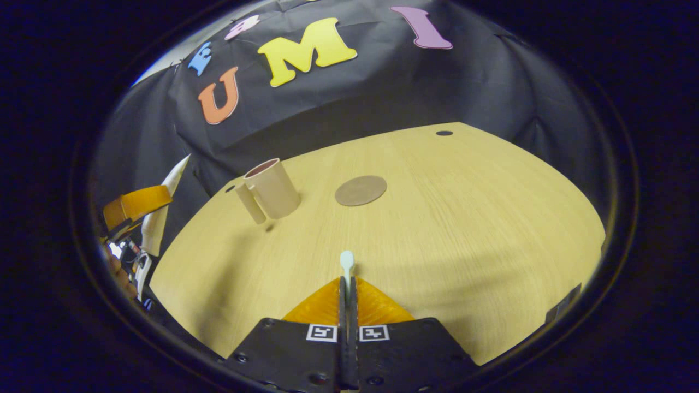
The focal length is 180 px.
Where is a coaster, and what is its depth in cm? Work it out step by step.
Pixel: (365, 187)
Edge pixels: (335, 197), (386, 184)
Apparent span = √((386 − 335)² + (197 − 184)²) = 53 px
True span ≈ 8.5 cm
Distance from the camera = focal length × true span ÷ apparent span = 180 × 8.5 ÷ 53 = 28.9 cm
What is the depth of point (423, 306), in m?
0.107
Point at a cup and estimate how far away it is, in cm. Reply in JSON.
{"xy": [268, 194], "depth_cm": 25.3}
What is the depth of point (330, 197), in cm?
29.0
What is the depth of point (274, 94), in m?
0.495
